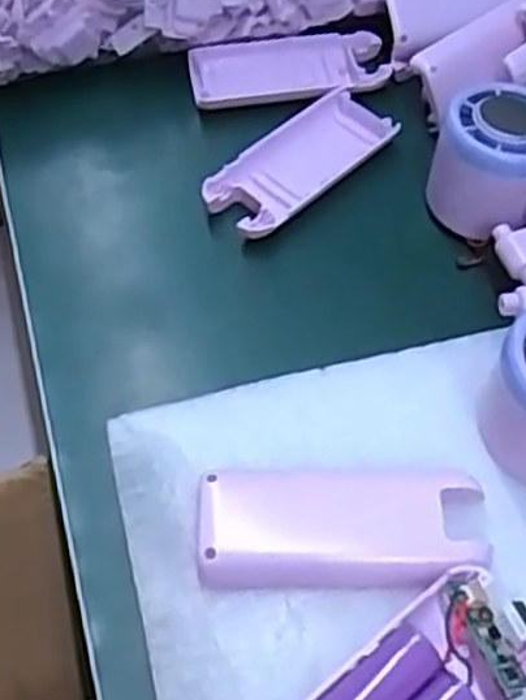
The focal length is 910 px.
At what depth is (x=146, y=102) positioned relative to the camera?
48.1 centimetres

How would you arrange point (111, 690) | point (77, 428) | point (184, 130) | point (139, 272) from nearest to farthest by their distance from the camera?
point (111, 690) → point (77, 428) → point (139, 272) → point (184, 130)

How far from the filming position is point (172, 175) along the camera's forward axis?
0.447m

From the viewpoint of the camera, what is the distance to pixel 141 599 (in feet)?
1.111

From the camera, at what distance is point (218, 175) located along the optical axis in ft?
1.414

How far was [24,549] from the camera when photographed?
47.6 cm

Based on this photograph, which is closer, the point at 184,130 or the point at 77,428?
the point at 77,428

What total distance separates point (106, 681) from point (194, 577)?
0.046 m

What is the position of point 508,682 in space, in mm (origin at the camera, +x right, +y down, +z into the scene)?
(78, 105, 301)

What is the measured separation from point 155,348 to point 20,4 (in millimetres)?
194

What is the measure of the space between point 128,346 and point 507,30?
0.825 ft

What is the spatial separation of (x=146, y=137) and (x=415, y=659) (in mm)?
289

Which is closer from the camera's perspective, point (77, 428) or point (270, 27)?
point (77, 428)

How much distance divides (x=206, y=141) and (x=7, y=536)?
224mm

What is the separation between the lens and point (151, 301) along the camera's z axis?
16.12 inches

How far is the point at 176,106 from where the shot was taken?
18.69 inches

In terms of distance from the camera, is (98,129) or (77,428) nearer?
(77,428)

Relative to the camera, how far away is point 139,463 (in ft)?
1.197

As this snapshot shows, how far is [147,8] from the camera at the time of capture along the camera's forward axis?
1.518ft

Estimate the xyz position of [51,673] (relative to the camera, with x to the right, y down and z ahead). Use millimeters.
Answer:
(-112, 170, 500)

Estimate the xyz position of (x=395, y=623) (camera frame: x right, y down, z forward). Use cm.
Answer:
(4.4, 9.1, 31.6)

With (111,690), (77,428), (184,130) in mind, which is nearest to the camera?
(111,690)

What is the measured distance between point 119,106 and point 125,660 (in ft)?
0.933
